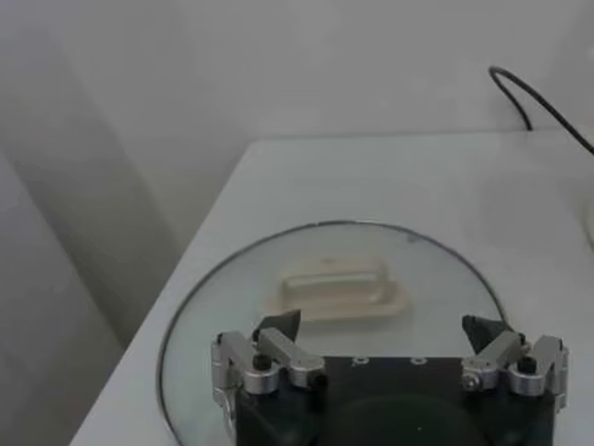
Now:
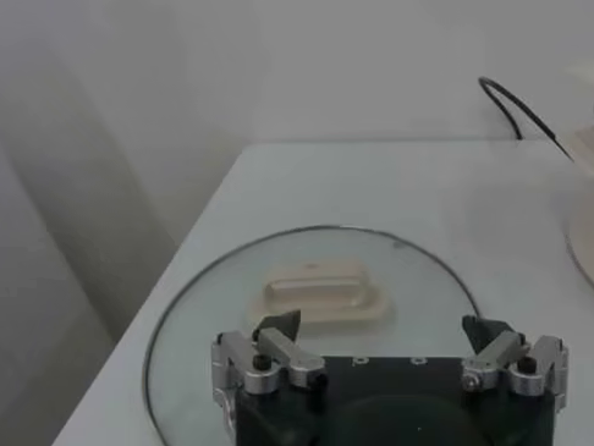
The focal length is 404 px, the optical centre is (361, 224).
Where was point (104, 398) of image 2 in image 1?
[118, 401]
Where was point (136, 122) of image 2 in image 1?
[140, 121]
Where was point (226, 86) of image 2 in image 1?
[231, 82]
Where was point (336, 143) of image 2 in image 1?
[343, 138]
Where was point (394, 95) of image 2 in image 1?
[401, 88]
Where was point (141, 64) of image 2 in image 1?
[144, 61]
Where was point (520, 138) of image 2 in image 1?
[530, 129]
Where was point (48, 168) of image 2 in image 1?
[52, 169]
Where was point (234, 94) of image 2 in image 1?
[238, 90]
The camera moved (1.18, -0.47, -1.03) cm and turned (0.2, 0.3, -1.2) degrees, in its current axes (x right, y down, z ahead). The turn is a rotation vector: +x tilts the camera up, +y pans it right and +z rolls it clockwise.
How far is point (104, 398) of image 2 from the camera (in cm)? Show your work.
Same point in image 1: (118, 401)
Lens distortion: small
With the camera's turn undone = (118, 401) rotated by (-0.2, -0.3, 1.2) degrees = (111, 398)
Parallax in x = 111 - 104 = 7 px, too small to triangulate
Depth ~ 30.0 cm
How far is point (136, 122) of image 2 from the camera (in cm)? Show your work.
Same point in image 1: (140, 121)
Lens distortion: small
With the camera's turn undone = (140, 121) rotated by (-0.2, -0.3, 1.2) degrees = (140, 118)
Parallax in x = 140 - 136 = 4 px, too small to triangulate
Depth ~ 63.9 cm
